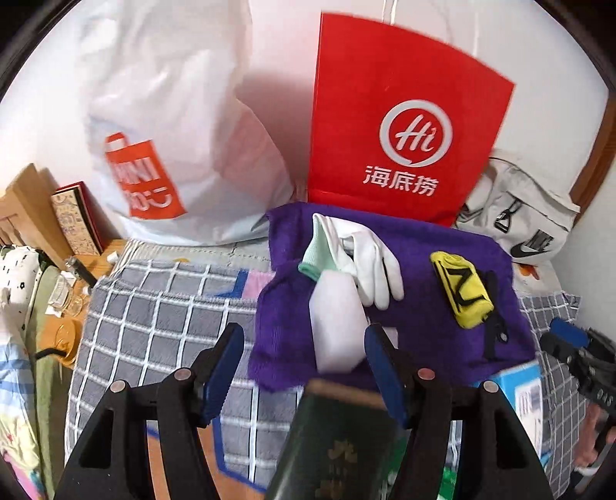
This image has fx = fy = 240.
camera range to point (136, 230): 26.9cm
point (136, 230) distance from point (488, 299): 49.2cm
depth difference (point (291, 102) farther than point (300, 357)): 8.8cm
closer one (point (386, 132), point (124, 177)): Point (124, 177)
